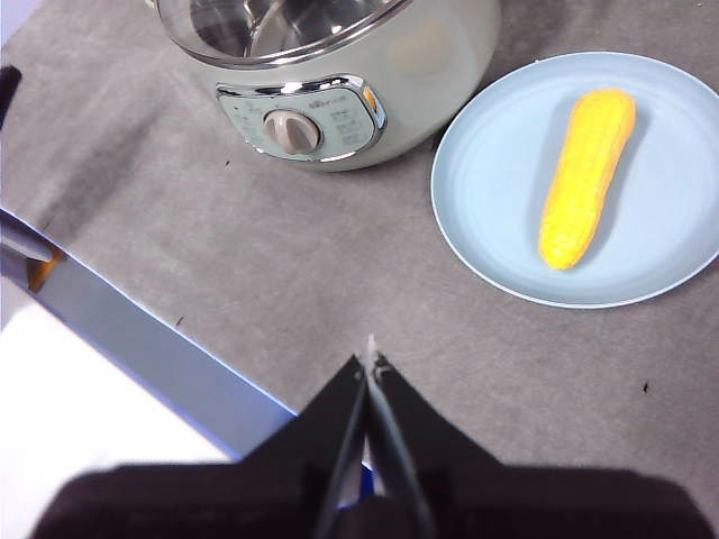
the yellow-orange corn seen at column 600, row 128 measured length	5.1 inches
